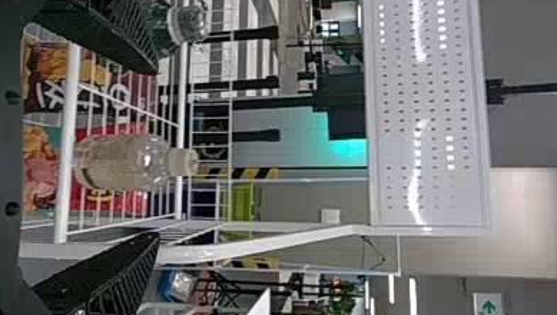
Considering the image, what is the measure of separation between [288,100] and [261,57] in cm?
390.9

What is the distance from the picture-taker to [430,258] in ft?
6.502

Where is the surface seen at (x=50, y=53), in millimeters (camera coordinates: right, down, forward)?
(-405, -185, 550)

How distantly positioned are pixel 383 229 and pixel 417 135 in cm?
16.7

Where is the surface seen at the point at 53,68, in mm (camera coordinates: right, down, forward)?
(-400, -159, 550)

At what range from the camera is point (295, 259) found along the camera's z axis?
213.8cm

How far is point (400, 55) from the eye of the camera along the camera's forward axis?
53.2cm

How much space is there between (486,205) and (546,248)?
1.948 meters

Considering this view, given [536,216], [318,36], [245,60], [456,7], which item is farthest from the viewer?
[318,36]

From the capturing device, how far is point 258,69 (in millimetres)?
4976

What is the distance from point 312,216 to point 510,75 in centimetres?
207.1

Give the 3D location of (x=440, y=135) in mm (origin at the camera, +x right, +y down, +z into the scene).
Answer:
(268, -37, 509)

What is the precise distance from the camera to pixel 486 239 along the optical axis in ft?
6.335

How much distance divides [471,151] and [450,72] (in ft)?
0.450

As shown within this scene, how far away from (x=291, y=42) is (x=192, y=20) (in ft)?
25.131

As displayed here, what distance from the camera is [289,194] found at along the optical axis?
220.8 cm

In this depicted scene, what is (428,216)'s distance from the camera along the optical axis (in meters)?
0.502

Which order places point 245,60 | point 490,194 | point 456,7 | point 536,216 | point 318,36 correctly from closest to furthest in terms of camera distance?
1. point 490,194
2. point 456,7
3. point 536,216
4. point 245,60
5. point 318,36

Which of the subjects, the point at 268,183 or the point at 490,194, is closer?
the point at 490,194

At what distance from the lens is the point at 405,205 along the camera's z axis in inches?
20.02

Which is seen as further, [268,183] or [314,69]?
[314,69]

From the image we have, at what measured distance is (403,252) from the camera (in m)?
2.018

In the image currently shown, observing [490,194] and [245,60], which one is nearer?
[490,194]
